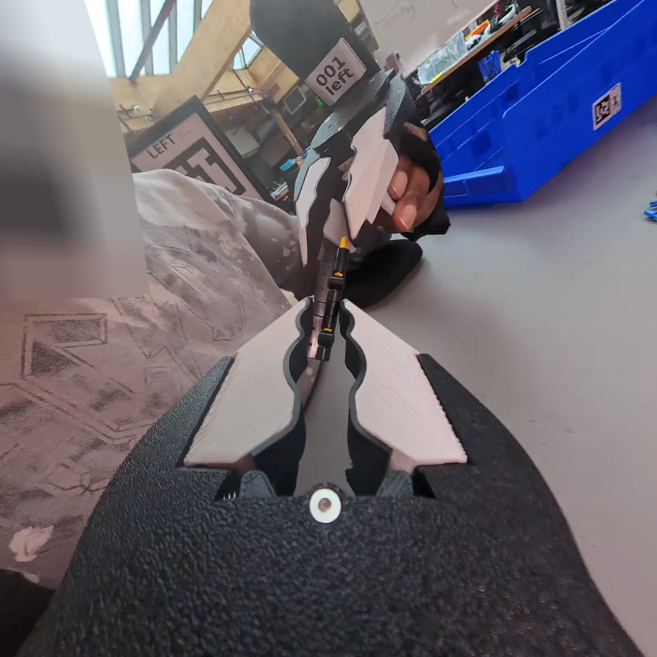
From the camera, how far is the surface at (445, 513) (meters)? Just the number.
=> 0.051
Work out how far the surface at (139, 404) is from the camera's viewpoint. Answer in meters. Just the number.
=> 0.201
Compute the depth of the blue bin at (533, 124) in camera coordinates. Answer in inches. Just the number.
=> 11.6
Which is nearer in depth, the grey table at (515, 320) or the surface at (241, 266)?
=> grey table at (515, 320)
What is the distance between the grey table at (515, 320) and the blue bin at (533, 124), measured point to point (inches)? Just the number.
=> 9.3
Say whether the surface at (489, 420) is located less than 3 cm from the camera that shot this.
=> nope
